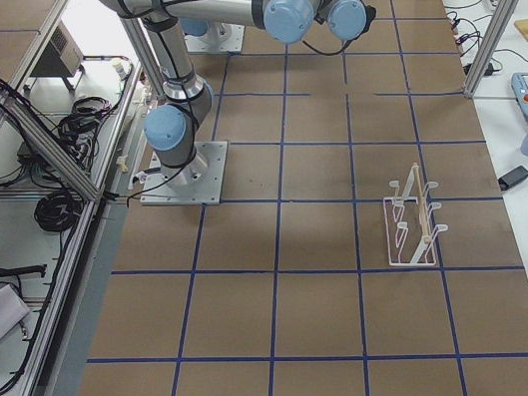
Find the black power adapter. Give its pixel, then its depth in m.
(508, 180), 1.285 m
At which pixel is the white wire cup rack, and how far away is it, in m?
(410, 235), 1.116 m
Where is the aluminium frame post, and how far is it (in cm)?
(504, 12), 112.2 cm
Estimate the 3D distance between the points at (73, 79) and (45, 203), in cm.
95.2
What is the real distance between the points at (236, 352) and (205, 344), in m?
0.09
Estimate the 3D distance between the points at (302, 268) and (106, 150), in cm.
168.0
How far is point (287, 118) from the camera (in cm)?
136.1
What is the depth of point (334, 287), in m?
1.04
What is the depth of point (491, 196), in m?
1.18
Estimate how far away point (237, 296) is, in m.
1.03
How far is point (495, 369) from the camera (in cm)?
92.8
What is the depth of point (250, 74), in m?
1.49
